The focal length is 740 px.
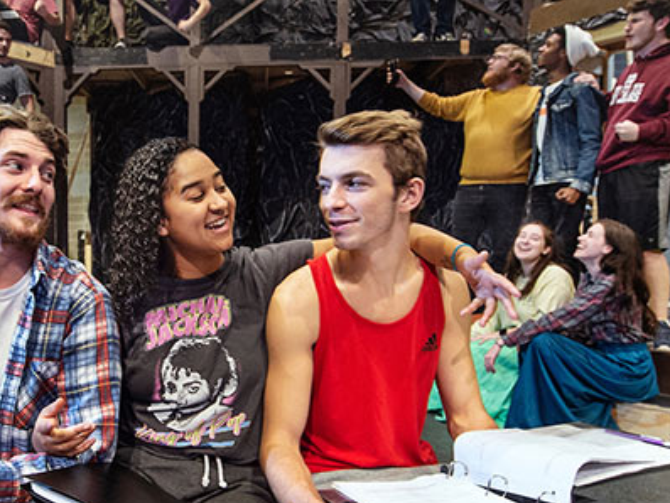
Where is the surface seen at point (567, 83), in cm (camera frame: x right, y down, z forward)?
(166, -122, 582)

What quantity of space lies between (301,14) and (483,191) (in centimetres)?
423

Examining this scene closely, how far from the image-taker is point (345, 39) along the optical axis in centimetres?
751

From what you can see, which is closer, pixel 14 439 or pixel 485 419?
pixel 14 439

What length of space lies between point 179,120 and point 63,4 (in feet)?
7.09

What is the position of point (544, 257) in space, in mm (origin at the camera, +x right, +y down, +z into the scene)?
(1338, 50, 5150)

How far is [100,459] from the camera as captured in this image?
1.56m

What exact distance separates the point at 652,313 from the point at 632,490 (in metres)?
1.05

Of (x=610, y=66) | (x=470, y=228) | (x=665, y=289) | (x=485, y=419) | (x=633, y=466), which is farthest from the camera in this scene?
(x=610, y=66)

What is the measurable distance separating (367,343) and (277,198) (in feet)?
25.4

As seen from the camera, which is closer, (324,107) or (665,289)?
(665,289)

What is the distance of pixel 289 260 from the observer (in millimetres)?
1997

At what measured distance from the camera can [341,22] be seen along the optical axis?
295 inches

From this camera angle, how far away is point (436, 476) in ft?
5.48

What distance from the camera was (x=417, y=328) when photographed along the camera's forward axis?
1.90 m

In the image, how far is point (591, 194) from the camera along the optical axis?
5.75 metres

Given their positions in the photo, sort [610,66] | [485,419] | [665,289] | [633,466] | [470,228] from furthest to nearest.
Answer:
[610,66] > [470,228] > [665,289] > [485,419] > [633,466]

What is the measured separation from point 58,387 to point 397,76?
587cm

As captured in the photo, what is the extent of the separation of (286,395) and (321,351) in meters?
0.16

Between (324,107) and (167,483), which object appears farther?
(324,107)

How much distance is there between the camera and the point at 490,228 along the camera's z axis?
250 inches

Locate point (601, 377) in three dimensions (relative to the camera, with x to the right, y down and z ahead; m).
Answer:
(1.42, 0.69, 4.28)

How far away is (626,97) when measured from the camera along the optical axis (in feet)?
17.8
